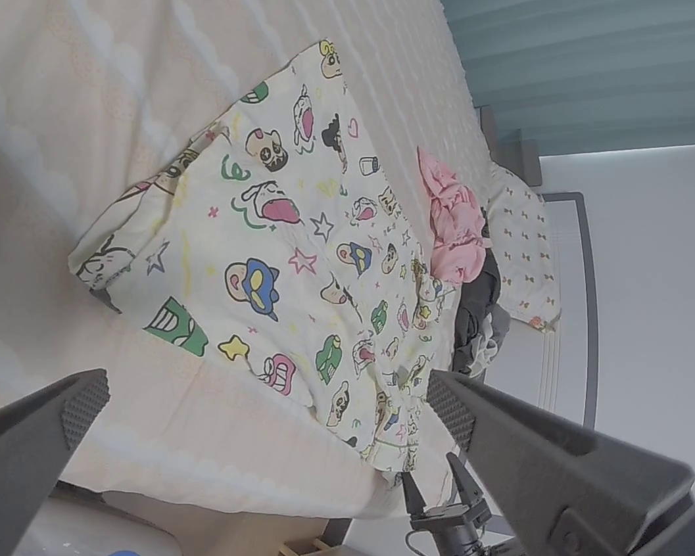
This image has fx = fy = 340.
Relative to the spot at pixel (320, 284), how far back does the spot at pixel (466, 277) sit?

About 45.0 cm.

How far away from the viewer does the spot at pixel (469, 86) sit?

About 151.1 cm.

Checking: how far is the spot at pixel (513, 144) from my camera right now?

About 175.5 cm.

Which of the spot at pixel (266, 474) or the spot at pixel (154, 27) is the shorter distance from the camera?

The spot at pixel (154, 27).

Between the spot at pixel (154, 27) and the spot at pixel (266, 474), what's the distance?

About 36.3 cm.

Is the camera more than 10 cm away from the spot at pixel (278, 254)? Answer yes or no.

Yes.

